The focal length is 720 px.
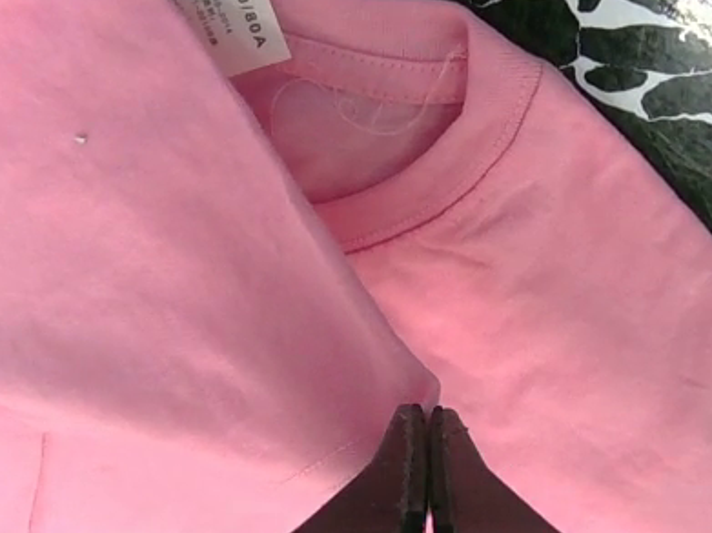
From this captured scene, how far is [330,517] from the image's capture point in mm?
88

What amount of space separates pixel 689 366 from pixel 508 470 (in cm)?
7.5

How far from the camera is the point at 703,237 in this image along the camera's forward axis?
0.183 meters

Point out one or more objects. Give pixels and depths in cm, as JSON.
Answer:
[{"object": "ribbed collar", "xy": [456, 135], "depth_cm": 18.6}]

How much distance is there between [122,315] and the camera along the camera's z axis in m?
0.217

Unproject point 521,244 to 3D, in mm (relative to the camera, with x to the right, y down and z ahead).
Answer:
(47, -6, 199)

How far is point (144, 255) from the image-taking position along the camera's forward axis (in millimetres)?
209

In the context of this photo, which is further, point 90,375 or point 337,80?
point 90,375

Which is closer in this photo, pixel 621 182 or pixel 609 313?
pixel 621 182

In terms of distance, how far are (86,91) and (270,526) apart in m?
0.138

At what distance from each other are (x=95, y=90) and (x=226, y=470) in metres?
0.113

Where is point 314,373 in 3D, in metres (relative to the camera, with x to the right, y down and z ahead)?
(-0.011, 0.029, 0.195)

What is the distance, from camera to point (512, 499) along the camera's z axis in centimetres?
9.2

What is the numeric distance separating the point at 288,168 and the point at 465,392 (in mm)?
91

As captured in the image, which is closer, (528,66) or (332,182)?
(528,66)

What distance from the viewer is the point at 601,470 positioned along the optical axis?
0.233 meters

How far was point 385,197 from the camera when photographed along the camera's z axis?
20.2 centimetres

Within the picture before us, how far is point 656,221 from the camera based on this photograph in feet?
0.603
